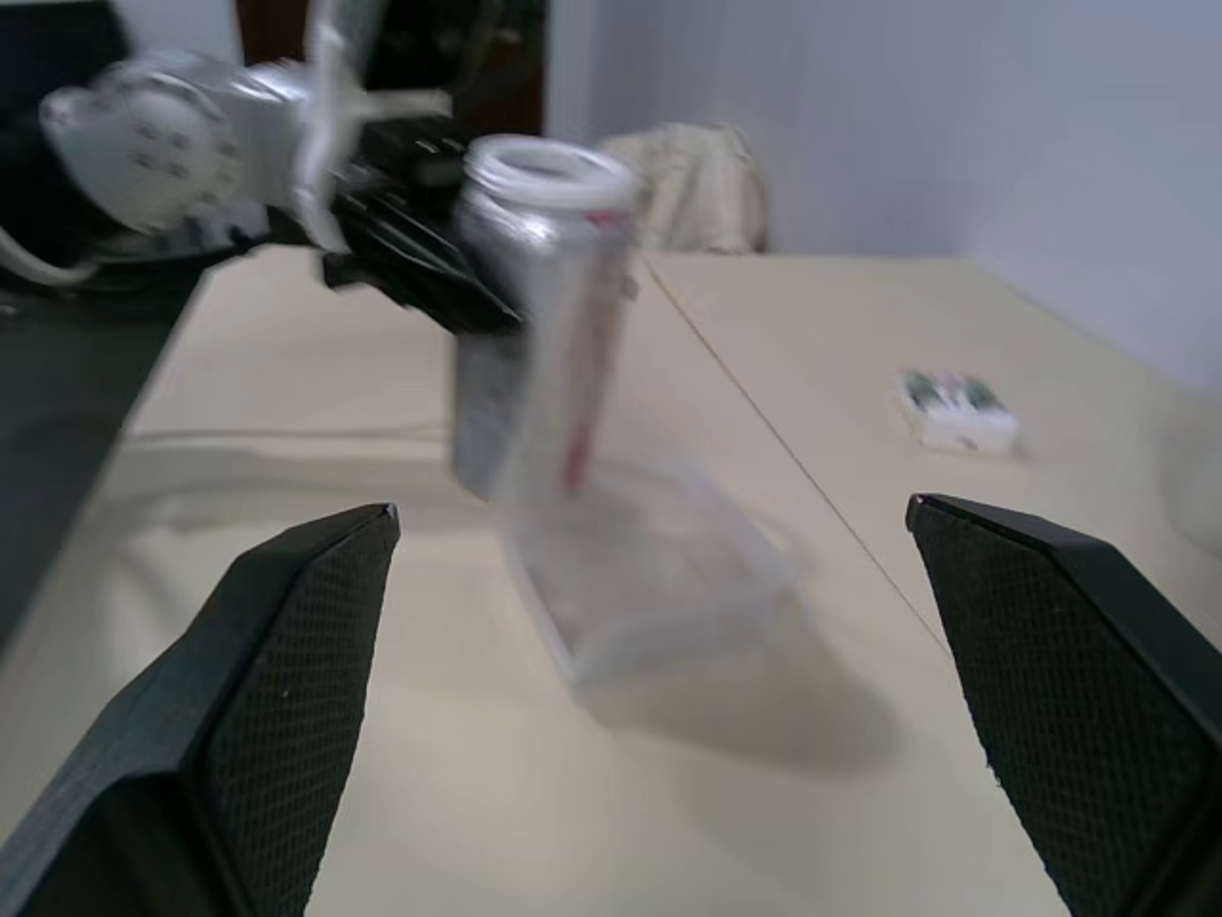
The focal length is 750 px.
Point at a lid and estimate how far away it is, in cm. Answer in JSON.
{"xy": [520, 170], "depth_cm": 23.7}
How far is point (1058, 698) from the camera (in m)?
0.070
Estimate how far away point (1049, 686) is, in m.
0.072
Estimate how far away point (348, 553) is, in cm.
8.1
